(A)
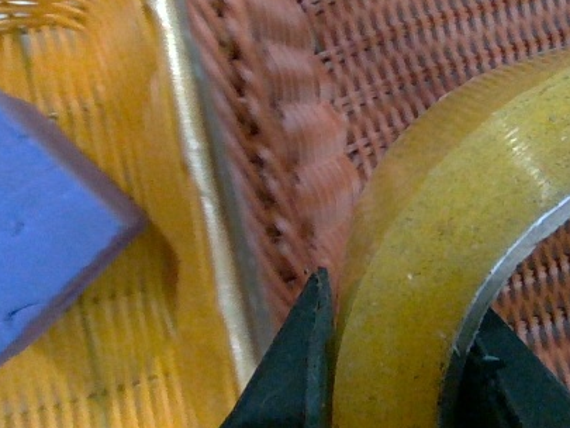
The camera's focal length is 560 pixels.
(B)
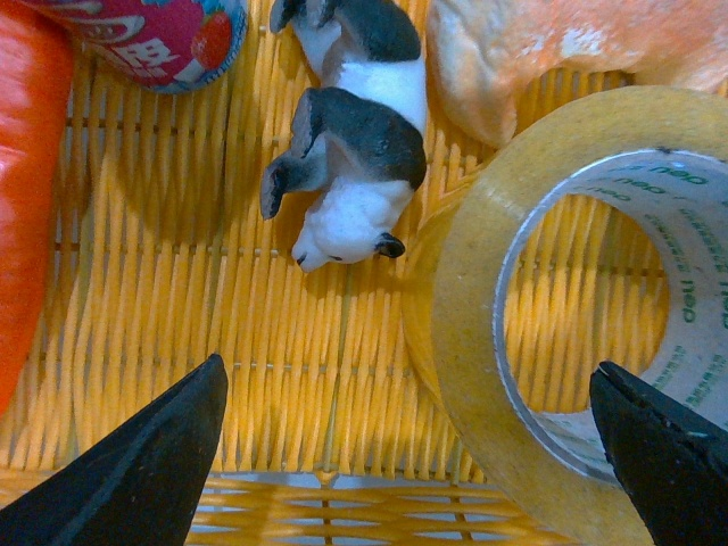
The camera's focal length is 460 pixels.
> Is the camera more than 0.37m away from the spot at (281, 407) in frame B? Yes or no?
no
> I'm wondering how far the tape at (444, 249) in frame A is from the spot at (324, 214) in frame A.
They're about 0.097m apart.
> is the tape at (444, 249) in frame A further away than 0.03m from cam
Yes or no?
yes
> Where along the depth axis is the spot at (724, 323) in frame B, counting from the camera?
Somewhere near 0.131m.
